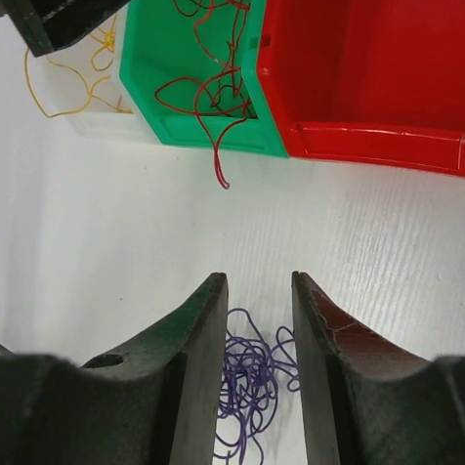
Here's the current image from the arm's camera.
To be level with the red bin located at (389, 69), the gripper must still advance 6.6 inches.
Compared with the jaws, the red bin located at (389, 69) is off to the right.
